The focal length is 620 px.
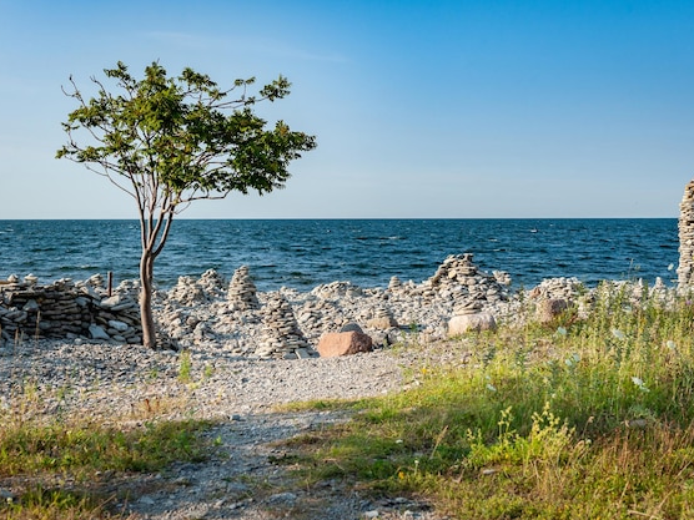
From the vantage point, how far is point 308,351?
55.0 ft

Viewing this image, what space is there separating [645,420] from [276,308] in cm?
1187

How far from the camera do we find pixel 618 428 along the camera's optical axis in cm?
614

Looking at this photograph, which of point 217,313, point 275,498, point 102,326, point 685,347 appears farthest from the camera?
point 217,313

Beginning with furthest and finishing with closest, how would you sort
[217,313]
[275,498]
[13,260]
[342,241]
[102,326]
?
[342,241], [13,260], [217,313], [102,326], [275,498]

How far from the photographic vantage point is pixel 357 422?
291 inches

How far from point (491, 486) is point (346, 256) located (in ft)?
165

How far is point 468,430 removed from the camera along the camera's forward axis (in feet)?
19.4

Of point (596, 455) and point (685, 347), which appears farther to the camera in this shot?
point (685, 347)

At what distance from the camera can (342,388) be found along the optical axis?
10.7 meters

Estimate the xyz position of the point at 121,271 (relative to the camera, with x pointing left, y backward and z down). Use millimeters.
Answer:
(15887, -43911, 795)

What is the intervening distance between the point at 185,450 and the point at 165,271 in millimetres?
39791

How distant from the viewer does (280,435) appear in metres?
7.26

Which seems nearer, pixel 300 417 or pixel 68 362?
pixel 300 417

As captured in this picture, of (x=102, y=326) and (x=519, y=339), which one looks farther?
(x=102, y=326)

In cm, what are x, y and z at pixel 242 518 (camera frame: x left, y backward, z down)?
(84, -499, 207)

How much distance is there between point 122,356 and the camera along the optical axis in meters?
13.7

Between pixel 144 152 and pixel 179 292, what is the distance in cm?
1502

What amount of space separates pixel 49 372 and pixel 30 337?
3208 mm

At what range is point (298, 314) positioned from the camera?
2255 centimetres

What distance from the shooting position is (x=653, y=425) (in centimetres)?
614

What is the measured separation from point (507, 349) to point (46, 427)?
712cm

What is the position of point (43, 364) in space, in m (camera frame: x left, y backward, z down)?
(6.04, -12.38, 2.08)
